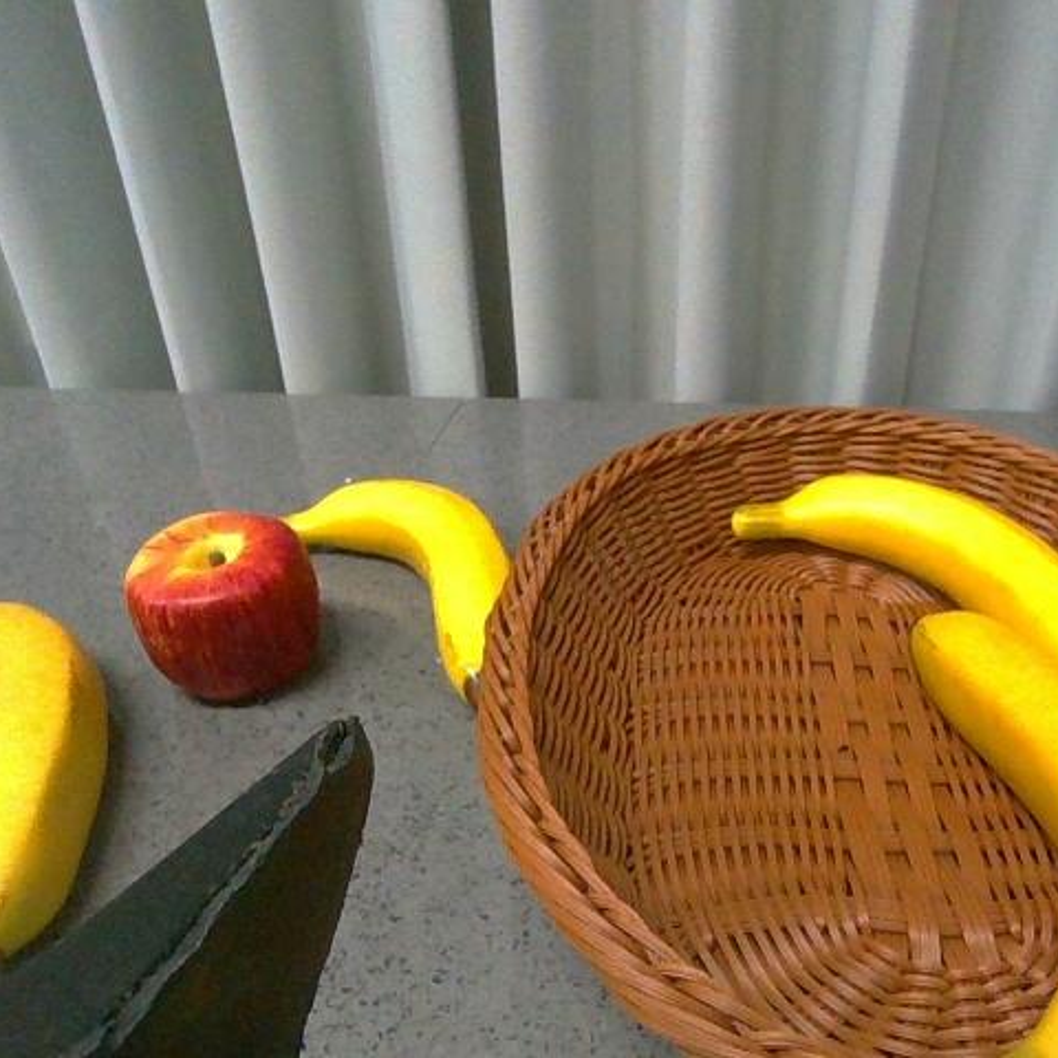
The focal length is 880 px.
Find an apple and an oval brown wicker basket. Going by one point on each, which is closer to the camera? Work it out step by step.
Apple: at (221, 585), depth: about 32.5 cm
Oval brown wicker basket: at (790, 869), depth: about 26.3 cm
Compare the depths: 26.3 < 32.5
Answer: oval brown wicker basket
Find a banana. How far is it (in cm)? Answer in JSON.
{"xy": [5, 838], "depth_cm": 24.9}
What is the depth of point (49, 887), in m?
0.252
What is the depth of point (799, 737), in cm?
31.3
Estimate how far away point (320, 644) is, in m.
0.380
